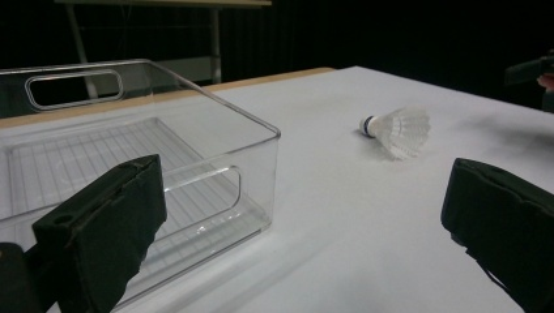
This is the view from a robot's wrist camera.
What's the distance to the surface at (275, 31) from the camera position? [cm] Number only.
193.0
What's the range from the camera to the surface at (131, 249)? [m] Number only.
0.073
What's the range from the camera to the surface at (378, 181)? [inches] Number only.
10.9
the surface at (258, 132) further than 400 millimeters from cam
no
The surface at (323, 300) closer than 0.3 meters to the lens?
yes
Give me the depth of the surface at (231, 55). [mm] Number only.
1890
